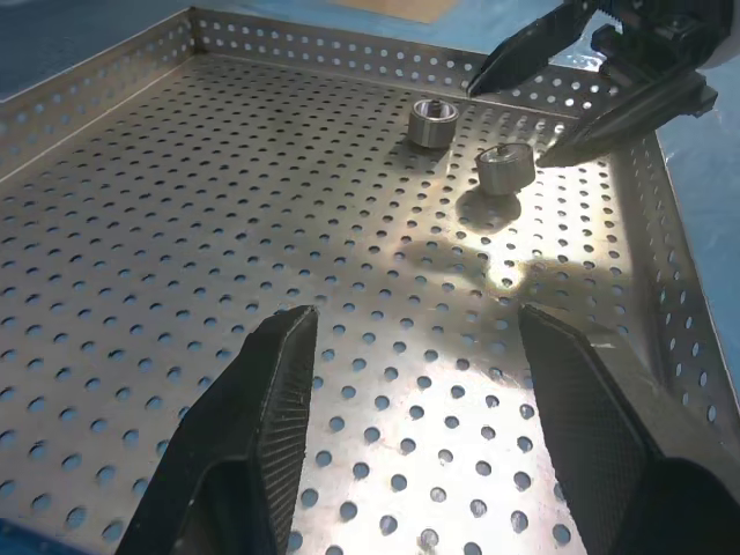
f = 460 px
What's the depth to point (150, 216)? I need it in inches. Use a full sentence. Measured from the camera, point (150, 216) is 10.5 in away.
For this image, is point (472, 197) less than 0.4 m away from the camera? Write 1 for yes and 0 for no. 1
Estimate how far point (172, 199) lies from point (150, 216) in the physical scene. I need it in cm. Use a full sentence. Measured point to point, point (150, 216) and point (172, 199) are 1.7 cm apart.
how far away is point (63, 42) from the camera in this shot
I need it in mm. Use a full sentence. Point (63, 42) has a depth from the camera of 441 mm.
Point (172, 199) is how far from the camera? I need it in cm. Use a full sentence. In camera coordinates, point (172, 199) has a depth of 27.5 cm.
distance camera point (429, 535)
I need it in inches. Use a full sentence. The depth of point (429, 535) is 5.9 in.
